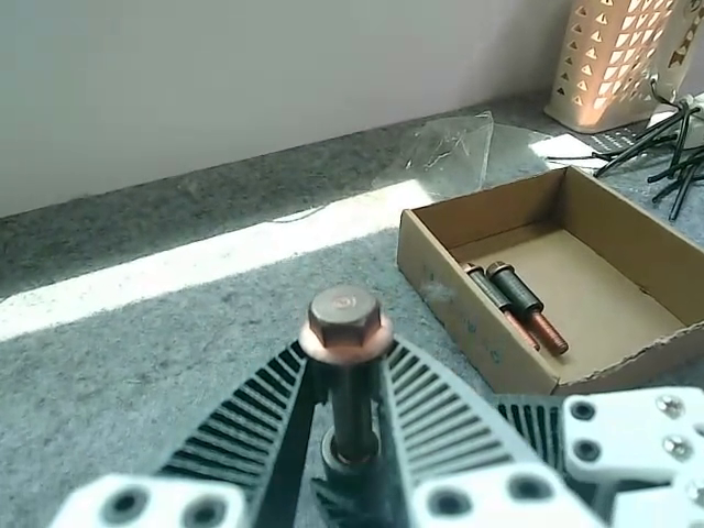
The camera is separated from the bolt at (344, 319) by 10 cm.
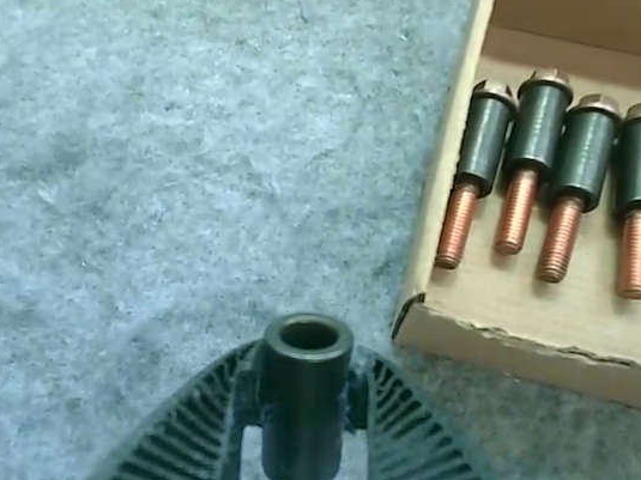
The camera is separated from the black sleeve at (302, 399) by 11 cm.
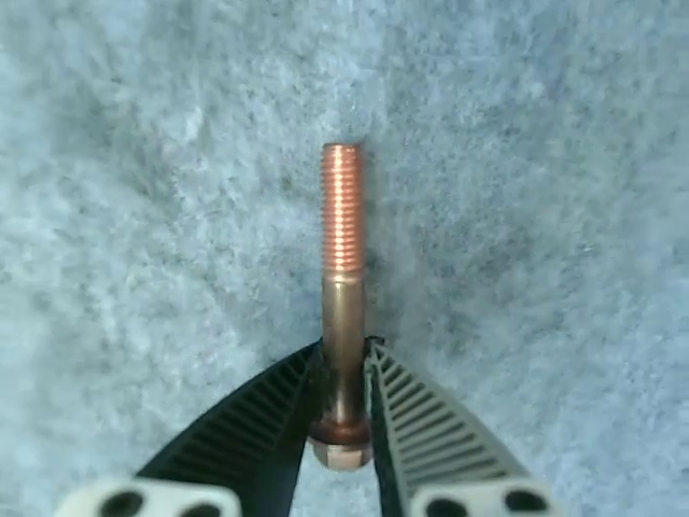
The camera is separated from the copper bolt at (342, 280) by 11 cm.
